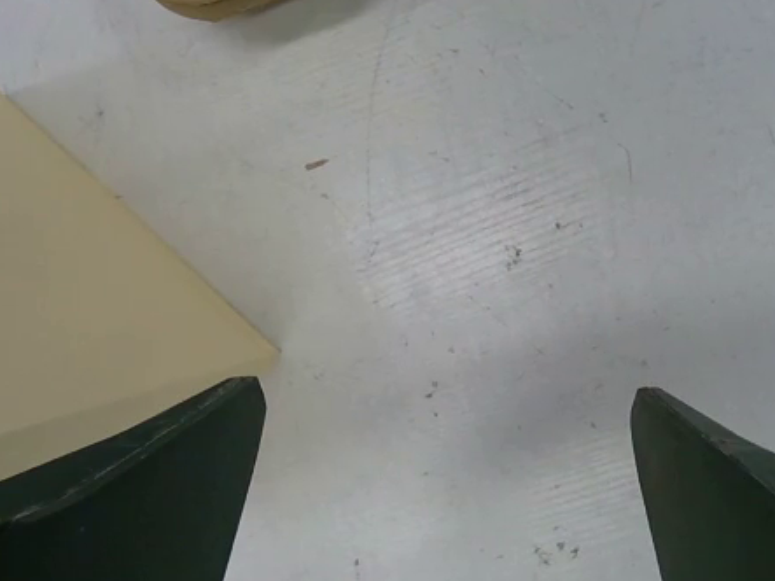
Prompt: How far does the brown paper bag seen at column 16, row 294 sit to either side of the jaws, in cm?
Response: left by 14.5 centimeters

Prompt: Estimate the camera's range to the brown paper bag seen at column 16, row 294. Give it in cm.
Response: ~22.5 centimeters

